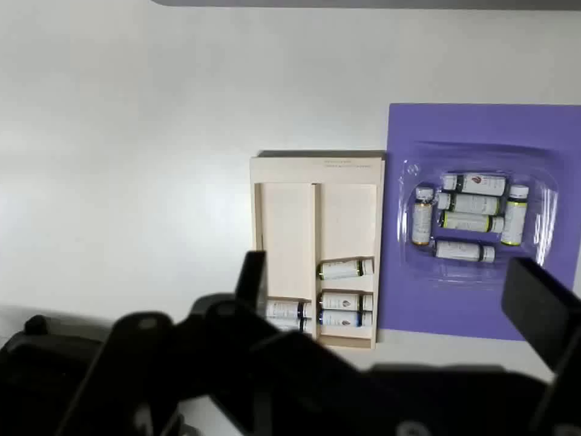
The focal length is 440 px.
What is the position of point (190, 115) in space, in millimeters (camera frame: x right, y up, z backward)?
(-145, 148, -650)

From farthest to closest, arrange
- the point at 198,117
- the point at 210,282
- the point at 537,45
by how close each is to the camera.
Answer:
1. the point at 210,282
2. the point at 198,117
3. the point at 537,45

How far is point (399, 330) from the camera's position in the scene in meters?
0.66

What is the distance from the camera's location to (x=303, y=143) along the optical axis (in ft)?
2.05

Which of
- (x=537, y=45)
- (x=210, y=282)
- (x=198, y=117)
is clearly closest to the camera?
(x=537, y=45)

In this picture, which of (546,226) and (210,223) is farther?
(210,223)

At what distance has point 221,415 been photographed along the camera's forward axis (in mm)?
767

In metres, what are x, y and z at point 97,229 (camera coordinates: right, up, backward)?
(-0.312, -0.019, -0.731)

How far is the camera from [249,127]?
2.085ft

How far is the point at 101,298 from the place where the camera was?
0.76 meters

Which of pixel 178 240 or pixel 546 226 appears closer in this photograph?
pixel 546 226

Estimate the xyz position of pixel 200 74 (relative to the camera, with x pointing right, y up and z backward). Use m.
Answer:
(-0.127, 0.202, -0.631)

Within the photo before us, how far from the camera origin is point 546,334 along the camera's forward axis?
5.13 inches

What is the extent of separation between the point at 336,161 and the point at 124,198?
0.34 meters

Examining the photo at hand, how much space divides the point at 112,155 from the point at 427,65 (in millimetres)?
476

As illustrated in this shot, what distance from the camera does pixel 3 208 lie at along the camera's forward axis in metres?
0.76

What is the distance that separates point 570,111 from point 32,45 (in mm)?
752

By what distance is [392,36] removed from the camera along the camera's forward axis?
0.57 meters

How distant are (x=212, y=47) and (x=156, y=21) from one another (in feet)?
0.29

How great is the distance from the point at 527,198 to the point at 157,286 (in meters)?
0.57

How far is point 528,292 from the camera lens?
0.462 feet

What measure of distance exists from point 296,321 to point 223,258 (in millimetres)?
150

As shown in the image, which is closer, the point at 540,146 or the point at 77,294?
the point at 540,146
